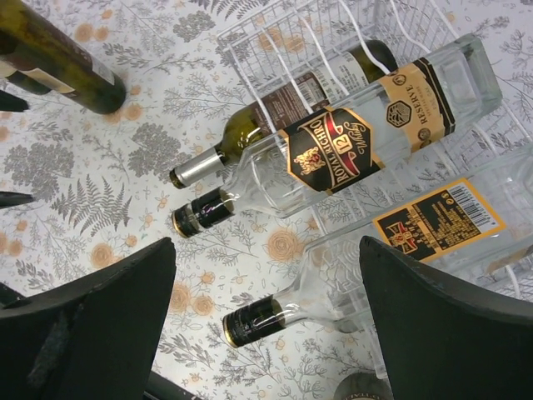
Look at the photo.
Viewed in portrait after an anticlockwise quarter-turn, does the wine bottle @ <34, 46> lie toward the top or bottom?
Bottom.
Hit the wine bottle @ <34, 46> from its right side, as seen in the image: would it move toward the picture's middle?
No.
